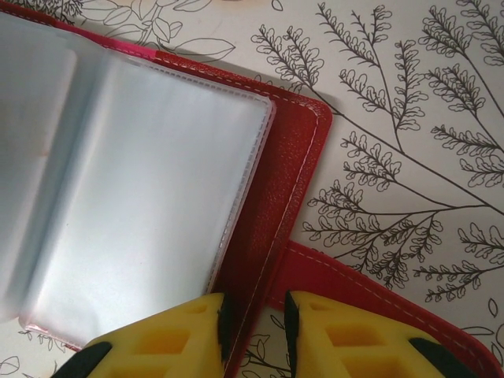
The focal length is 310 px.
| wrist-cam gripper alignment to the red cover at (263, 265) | Right 0.2 cm and up 1.0 cm. |
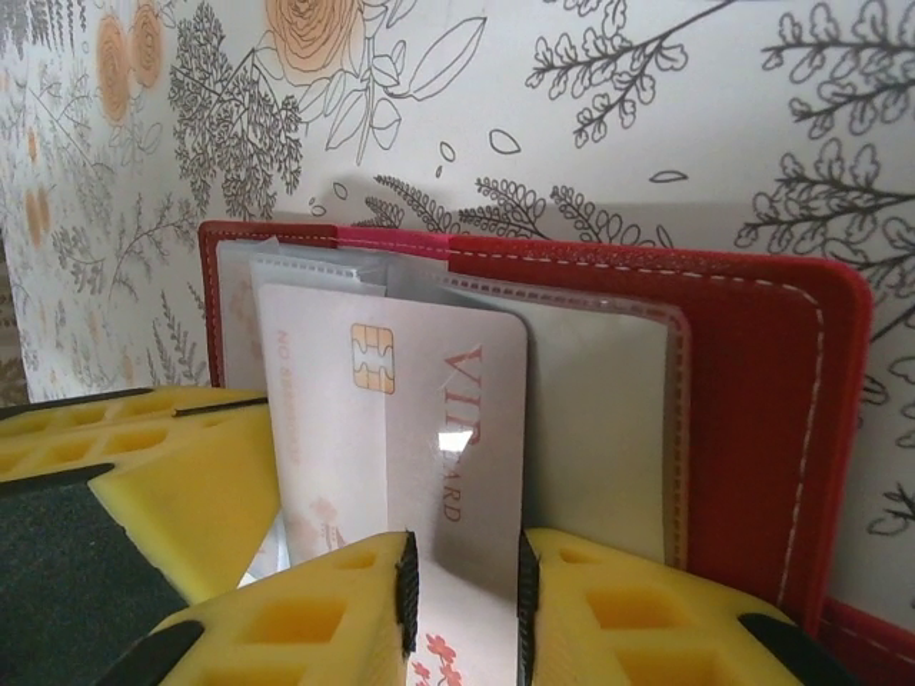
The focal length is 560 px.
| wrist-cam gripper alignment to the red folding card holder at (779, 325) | Right 3.5 cm and up 4.7 cm. |
